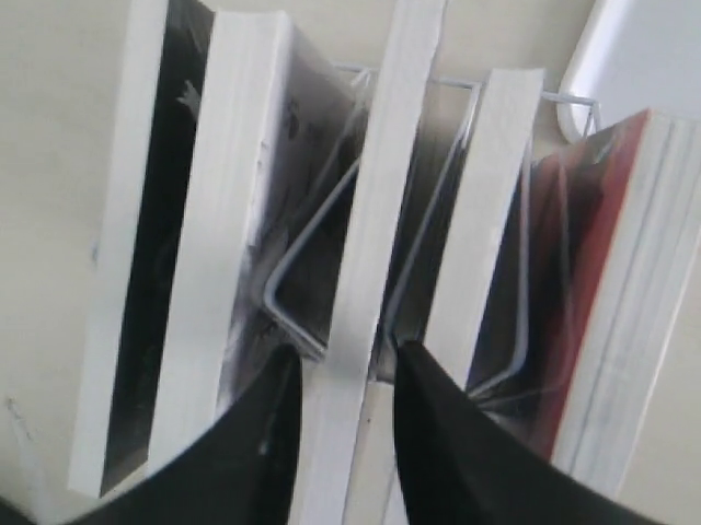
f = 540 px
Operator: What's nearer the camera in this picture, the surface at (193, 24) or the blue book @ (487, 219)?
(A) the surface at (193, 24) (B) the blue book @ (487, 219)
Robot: B
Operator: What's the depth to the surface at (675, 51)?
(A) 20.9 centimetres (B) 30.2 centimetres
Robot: B
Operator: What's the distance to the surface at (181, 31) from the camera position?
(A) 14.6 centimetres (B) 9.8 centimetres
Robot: A
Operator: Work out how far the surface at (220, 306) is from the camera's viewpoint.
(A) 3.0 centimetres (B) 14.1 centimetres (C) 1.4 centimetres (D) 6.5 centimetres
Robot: B
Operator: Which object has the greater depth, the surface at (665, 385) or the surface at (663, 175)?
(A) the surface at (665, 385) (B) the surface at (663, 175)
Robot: A
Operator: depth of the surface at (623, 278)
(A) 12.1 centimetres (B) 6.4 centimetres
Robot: A
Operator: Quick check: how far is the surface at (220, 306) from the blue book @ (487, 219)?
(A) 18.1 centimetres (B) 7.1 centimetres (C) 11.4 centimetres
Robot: B
